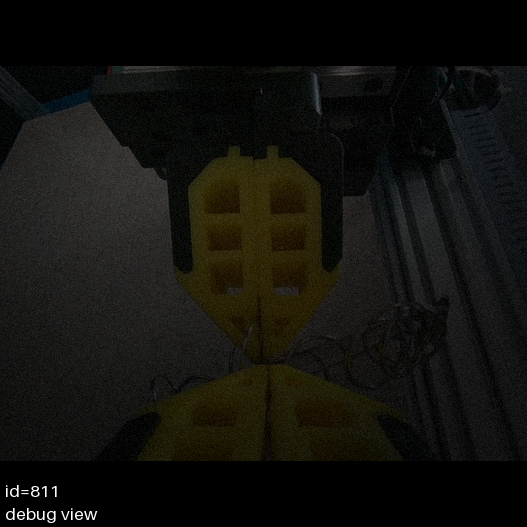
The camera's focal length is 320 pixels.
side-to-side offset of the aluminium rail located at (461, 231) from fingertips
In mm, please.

right 196 mm

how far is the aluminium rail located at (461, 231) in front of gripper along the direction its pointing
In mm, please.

239 mm

